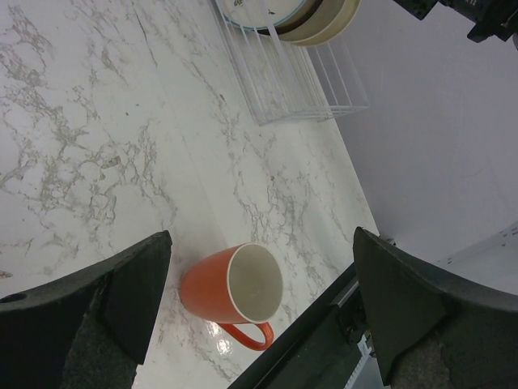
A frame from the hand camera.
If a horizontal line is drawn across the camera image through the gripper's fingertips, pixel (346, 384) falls below it.
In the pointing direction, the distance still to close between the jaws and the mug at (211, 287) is 5.2 centimetres.
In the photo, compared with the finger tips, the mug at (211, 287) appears lower.
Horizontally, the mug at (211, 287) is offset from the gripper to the left.
